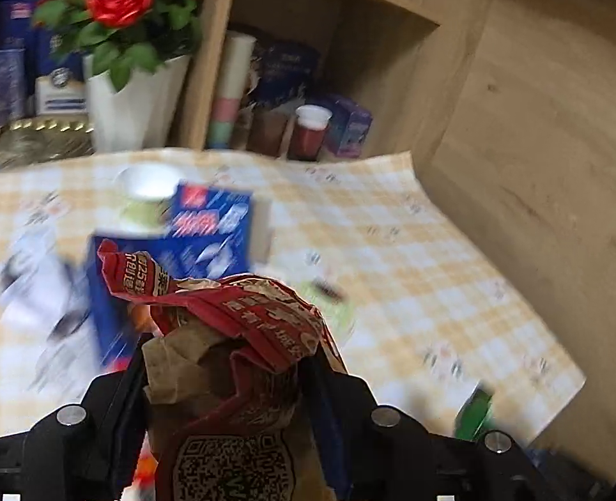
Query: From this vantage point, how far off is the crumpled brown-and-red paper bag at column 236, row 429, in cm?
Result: 9.4 cm.
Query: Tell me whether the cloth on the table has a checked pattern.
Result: Yes, the tablecloth has a pale yellow and white checked pattern.
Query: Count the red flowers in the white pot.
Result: There is one red flower in the white pot.
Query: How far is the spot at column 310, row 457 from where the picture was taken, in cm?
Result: 10.6 cm.
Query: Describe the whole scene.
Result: A black gripper is at the bottom of the view, with a crumpled brown and red paper item between its fingers. Behind it is a table with a checked cloth, holding blue packaging, a white cup-like container and some crumpled white material. At the back are wooden shelves with assorted boxes and containers, next to a white pot with green leaves and a red flower.
